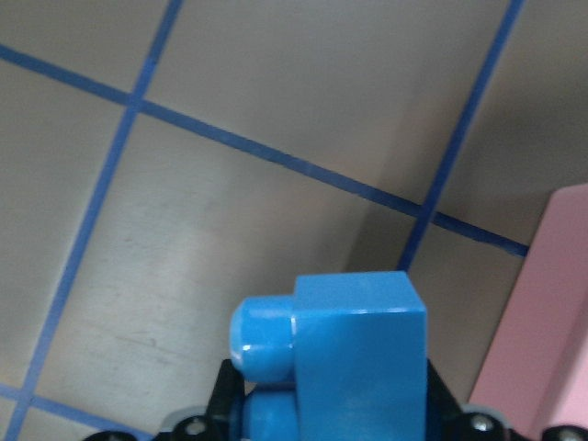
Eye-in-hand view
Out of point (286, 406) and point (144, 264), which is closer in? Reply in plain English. Of point (286, 406) and point (144, 264), nearest the camera position is point (286, 406).
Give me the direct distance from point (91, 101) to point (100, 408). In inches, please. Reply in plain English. Between point (91, 101) and point (100, 408), the distance is 9.4 inches.
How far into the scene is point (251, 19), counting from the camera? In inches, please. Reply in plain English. The image puts point (251, 19) at a depth of 12.5 inches.
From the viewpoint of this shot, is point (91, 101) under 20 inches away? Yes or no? Yes
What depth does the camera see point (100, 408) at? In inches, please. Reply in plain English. Point (100, 408) has a depth from the camera of 13.3 inches.
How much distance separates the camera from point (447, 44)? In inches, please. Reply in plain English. From where the picture was taken, point (447, 44) is about 12.6 inches away.
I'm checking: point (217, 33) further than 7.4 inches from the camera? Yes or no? Yes
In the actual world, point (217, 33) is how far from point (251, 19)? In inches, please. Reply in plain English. From point (217, 33) to point (251, 19) it is 1.1 inches.
